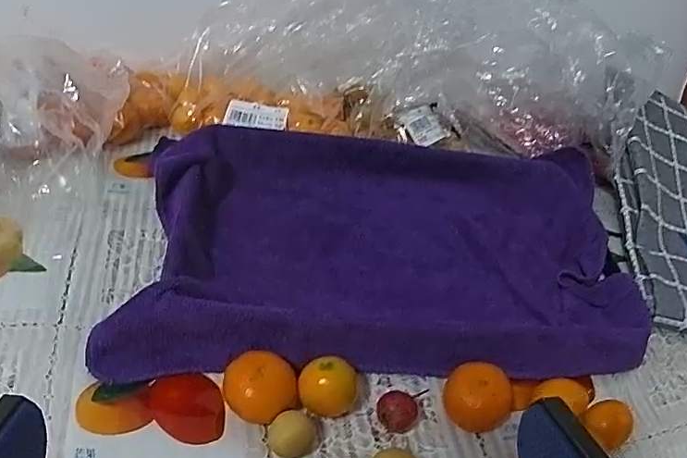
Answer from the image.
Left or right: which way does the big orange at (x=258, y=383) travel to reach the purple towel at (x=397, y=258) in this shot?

right

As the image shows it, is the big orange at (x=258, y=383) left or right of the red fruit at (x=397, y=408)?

left

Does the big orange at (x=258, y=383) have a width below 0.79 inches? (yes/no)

no

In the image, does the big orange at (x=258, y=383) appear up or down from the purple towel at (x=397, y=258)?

down

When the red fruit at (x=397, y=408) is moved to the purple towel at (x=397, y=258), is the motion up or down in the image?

up

